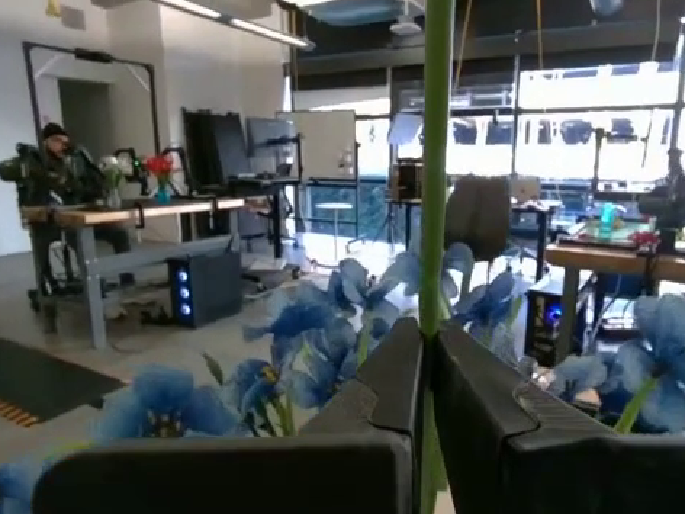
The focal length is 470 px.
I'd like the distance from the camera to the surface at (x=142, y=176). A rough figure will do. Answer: 3.3 m
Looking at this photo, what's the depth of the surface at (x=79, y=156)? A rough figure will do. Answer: 3.1 m
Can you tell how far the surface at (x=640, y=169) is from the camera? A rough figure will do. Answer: 3.3 m
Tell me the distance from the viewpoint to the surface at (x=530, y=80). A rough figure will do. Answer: 3.8 m
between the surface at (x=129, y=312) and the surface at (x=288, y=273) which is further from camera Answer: The surface at (x=288, y=273)
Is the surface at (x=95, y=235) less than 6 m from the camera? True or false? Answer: True
